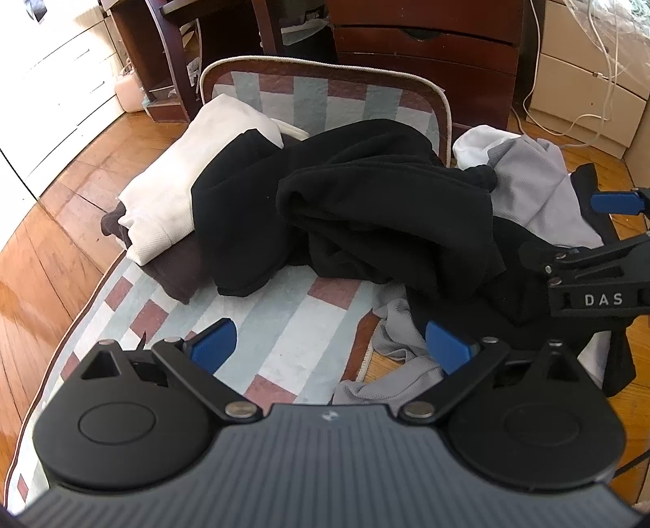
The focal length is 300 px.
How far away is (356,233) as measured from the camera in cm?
35.1

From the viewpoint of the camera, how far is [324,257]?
40.4cm

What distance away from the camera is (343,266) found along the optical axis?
1.376 feet

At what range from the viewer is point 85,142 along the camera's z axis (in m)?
1.155

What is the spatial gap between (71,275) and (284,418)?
908 millimetres

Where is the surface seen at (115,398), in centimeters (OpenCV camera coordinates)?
(-5.4, 3.4, 5.6)

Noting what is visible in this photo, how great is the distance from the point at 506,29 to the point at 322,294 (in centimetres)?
56.6

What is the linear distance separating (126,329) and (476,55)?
84.7 cm

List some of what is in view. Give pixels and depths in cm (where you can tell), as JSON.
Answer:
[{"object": "crumpled black garment", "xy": [386, 215], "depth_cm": 31.0}, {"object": "checked mat", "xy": [284, 317], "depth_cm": 47.4}, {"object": "folded white garment", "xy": [182, 182], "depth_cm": 44.6}, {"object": "grey waffle-knit garment", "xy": [536, 191]}]

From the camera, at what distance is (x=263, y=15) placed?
1.436 ft

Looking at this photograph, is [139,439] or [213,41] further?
[213,41]

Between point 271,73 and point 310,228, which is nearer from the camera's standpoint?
point 310,228

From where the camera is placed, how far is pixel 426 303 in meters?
0.373

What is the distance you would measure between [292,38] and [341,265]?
0.700 metres

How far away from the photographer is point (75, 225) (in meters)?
0.749

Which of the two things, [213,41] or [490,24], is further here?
[213,41]

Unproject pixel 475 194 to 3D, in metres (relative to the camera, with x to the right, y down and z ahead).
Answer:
(0.154, -0.070, 0.294)

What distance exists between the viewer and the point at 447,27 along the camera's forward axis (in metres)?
0.382
